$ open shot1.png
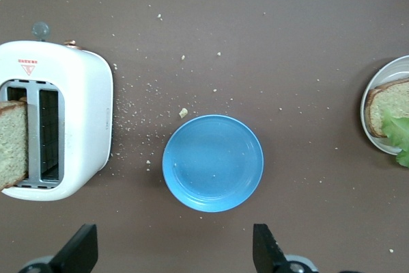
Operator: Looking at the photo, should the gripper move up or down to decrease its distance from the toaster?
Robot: up
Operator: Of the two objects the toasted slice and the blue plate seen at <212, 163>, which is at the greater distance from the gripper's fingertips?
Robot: blue plate
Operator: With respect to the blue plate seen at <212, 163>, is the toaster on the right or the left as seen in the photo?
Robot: left
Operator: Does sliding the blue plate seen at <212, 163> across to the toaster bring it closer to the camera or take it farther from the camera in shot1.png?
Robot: closer
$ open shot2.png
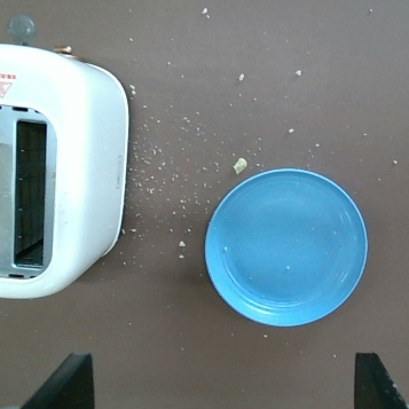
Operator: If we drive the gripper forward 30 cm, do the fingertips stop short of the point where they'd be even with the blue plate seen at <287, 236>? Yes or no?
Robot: Yes.
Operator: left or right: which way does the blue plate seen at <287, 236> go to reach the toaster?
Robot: left
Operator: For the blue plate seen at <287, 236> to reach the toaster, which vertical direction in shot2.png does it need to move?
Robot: up
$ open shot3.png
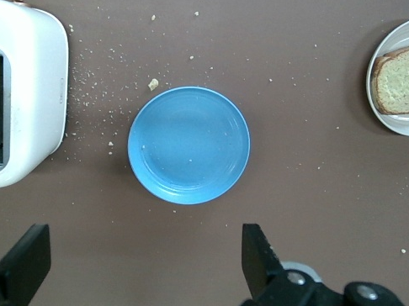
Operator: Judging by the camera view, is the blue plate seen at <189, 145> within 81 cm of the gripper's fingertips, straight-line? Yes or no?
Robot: Yes.
